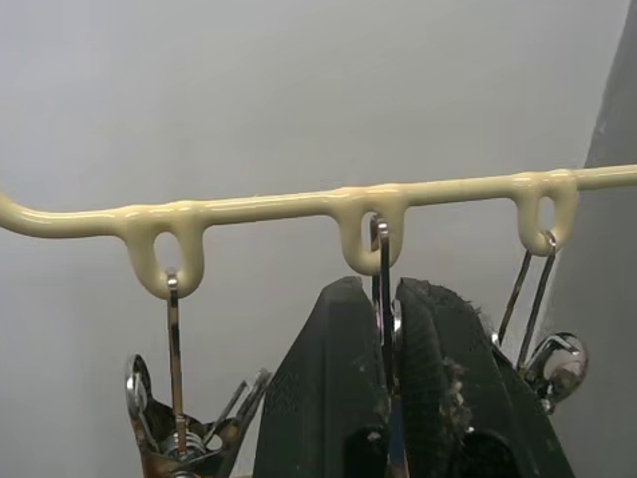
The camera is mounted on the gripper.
point (336, 335) depth = 8 cm
point (605, 85) depth from viewpoint = 81 cm
depth of point (111, 216) = 11 cm
point (360, 255) compared to point (479, 443), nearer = Point (479, 443)
point (478, 421) depth estimate = 6 cm
point (612, 31) depth (from camera) = 77 cm
3D dist point (111, 216) to point (478, 421) = 9 cm
